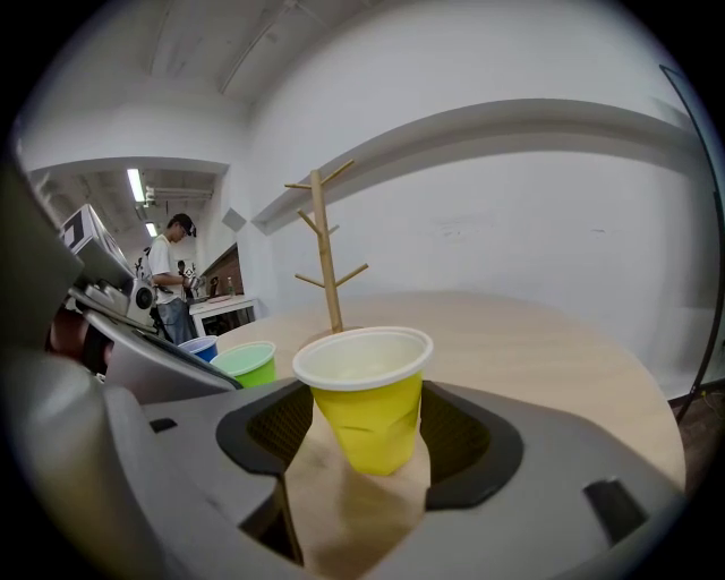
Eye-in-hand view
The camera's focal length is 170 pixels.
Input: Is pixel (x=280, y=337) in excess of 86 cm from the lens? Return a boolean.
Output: False
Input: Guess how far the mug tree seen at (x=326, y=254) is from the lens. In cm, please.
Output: 29.3 cm
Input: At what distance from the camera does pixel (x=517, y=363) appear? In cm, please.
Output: 17.5 cm
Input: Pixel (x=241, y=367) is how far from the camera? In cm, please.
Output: 16.5 cm
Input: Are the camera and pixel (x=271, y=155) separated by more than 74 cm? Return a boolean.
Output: True
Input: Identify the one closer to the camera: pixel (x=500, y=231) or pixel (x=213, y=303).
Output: Pixel (x=500, y=231)
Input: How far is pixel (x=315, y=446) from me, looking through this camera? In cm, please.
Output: 11.9 cm
